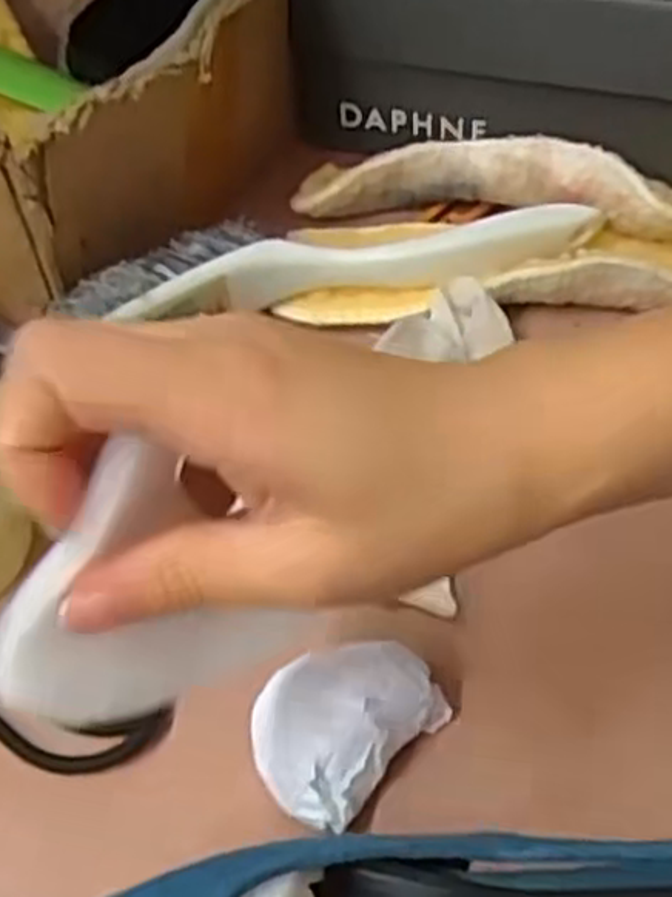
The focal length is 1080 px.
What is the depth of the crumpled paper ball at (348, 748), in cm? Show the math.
Edge pixels: (413, 651), (273, 800)
True size ≈ 6.1 cm
Size in pixels = √((413 − 273)² + (800 − 651)²) = 204 px
Depth = focal length × true size / size in pixels = 1080 × 6.1 / 204 = 32.3 cm
